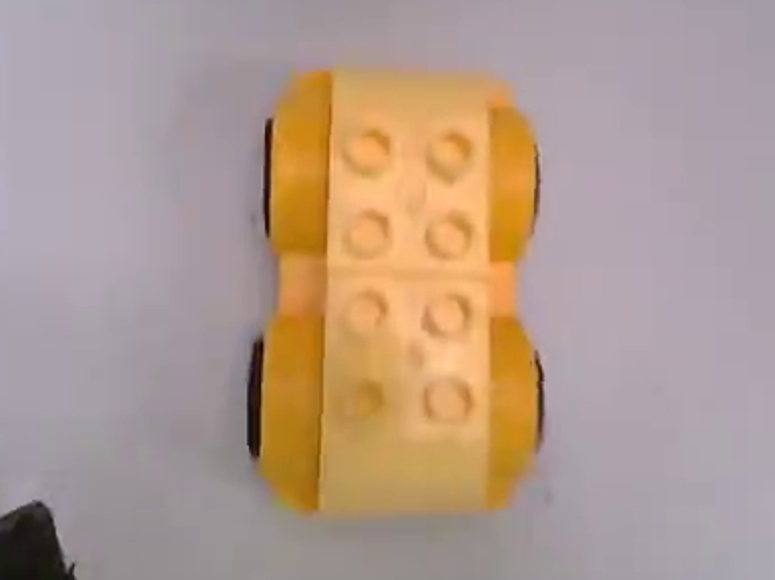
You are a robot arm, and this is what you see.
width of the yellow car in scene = 5.1 cm
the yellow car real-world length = 9.0 cm
